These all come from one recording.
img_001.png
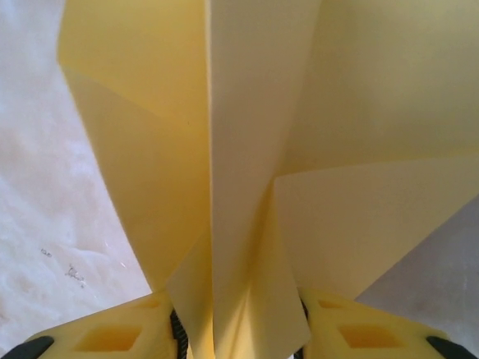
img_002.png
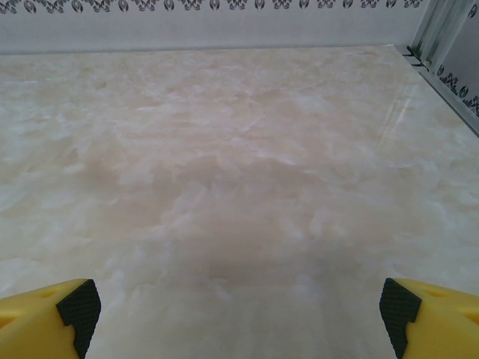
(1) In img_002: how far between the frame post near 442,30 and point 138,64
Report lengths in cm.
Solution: About 41.1 centimetres
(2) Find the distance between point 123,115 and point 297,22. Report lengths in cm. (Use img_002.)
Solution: About 27.7 centimetres
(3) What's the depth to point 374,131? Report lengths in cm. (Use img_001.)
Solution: About 8.6 centimetres
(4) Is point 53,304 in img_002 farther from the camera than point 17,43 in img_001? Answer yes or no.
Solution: No
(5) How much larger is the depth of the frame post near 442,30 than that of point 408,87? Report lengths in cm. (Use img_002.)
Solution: About 7.3 centimetres
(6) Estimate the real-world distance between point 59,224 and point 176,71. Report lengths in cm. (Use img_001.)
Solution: About 7.9 centimetres
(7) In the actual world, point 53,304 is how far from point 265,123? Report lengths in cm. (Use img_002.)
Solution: About 23.8 centimetres
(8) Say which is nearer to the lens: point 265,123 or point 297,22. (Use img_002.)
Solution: Point 265,123
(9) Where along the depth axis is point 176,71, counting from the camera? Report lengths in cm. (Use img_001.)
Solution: About 9.6 centimetres
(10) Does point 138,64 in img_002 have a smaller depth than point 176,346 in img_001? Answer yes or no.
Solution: No
